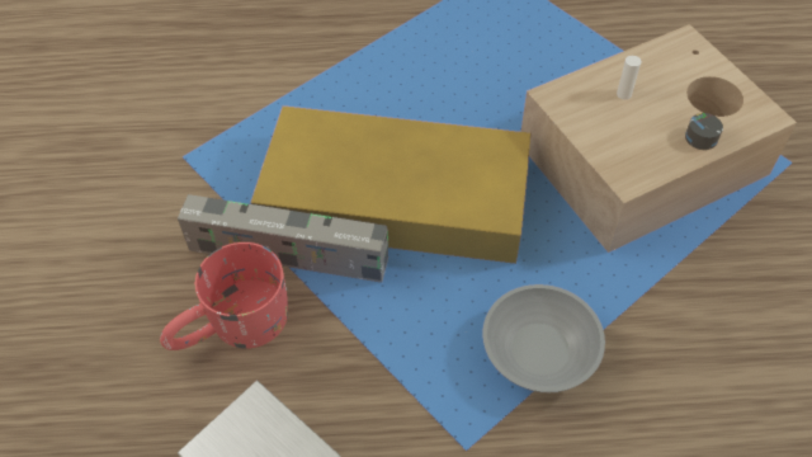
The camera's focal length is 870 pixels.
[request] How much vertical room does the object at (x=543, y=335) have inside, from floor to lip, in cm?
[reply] 2.2 cm
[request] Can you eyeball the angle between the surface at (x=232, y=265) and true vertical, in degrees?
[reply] 3 deg
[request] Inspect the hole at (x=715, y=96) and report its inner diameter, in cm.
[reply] 5.2 cm
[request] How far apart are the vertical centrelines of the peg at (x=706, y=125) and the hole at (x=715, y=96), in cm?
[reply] 5.6 cm
